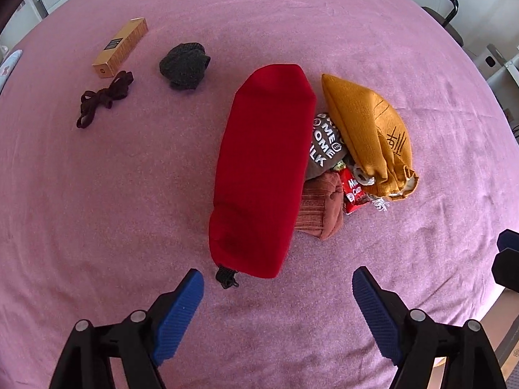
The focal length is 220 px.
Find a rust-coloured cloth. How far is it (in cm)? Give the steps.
Position in the image: (319, 206)
Opposite edges: (316, 237), (331, 171)
Size in the image = √((331 - 316)² + (237 - 171)²) = 68 px
Real size ≈ 6.1 cm
Distance = focal length · real size / size in the image = 220 · 6.1 / 68 = 19.7 cm
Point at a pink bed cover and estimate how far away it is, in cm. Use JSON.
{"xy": [97, 206], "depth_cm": 19.6}
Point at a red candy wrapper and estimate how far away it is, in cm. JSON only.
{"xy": [355, 194], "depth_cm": 20.6}
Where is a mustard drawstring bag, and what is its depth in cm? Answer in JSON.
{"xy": [371, 138], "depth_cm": 18.6}
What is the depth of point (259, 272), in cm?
14.5
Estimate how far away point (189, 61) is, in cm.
19.7
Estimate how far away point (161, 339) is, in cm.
6.4
